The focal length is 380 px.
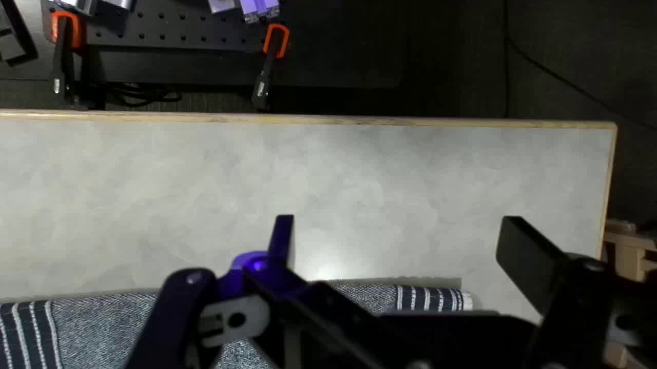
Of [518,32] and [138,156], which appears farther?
[518,32]

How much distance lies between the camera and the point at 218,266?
20.57 inches

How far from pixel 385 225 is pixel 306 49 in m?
0.267

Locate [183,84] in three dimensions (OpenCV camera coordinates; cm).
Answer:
(-19.0, -13.5, 49.7)

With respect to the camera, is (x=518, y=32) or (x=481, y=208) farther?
(x=518, y=32)

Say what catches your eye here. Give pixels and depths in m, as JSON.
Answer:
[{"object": "towel", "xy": [98, 323], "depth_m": 0.506}]

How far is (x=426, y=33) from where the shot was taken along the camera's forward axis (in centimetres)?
133.7

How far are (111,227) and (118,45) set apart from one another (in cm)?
23.3

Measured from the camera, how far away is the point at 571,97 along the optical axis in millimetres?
1450

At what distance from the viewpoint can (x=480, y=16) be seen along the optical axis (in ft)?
4.460

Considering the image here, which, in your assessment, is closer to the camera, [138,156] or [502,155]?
[138,156]

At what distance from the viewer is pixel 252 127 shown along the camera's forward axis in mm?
495

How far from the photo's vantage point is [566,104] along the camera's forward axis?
4.765 ft

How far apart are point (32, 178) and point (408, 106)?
3.762 ft

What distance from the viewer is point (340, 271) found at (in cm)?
54.8

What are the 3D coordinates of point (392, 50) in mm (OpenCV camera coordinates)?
(89, -188, 520)

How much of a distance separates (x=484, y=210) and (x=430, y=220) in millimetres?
86

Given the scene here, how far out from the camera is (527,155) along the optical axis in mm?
560
